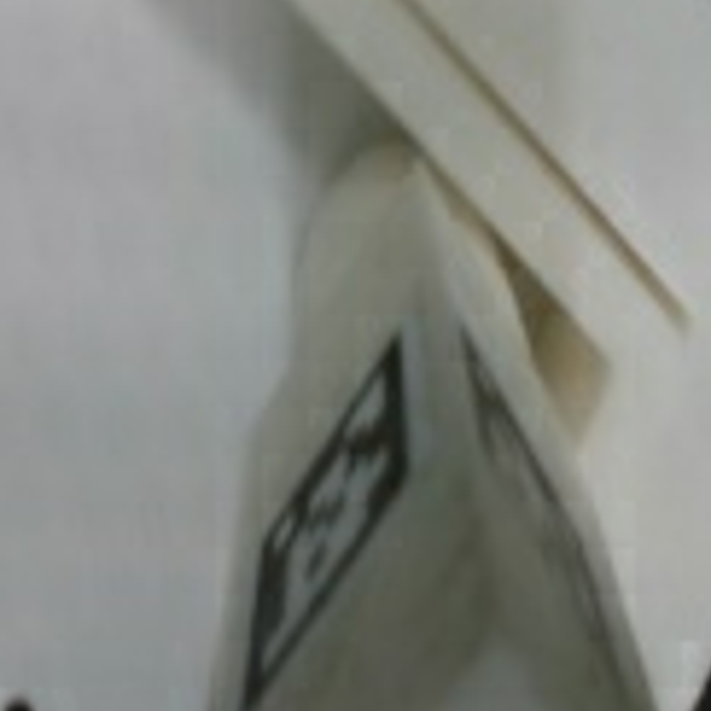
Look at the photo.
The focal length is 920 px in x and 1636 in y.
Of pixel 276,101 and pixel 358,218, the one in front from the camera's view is pixel 358,218.
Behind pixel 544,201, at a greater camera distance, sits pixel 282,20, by 2.2 cm.
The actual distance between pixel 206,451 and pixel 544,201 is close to 6.2 cm.
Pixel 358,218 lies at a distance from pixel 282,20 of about 3.5 cm.
